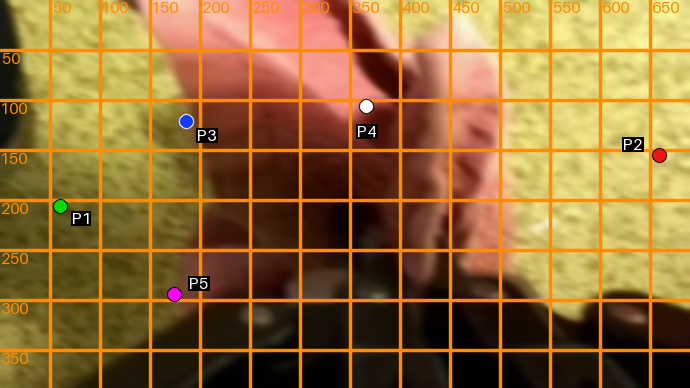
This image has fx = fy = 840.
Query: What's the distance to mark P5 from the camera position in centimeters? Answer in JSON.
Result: {"estimate_cm": 46.0}
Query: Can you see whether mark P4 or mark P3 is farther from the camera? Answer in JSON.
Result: {"estimate": "mark P3"}
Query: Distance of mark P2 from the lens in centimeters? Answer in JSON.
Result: {"estimate_cm": 46.2}
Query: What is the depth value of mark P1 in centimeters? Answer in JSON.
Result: {"estimate_cm": 43.6}
